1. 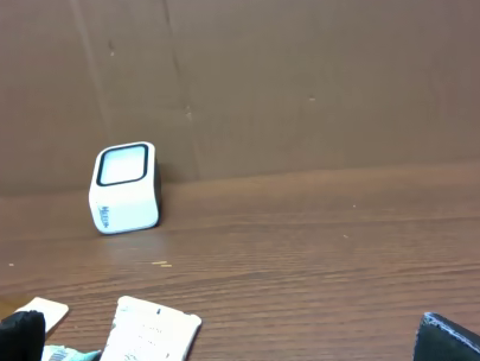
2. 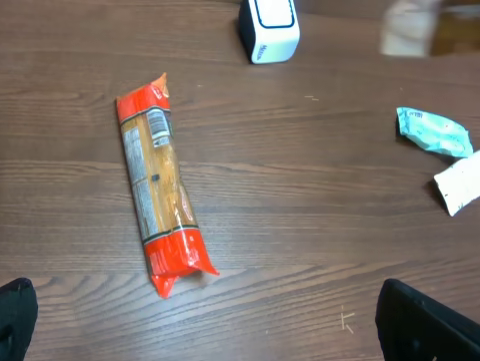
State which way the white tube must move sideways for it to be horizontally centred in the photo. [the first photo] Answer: Right.
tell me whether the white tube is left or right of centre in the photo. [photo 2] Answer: Right.
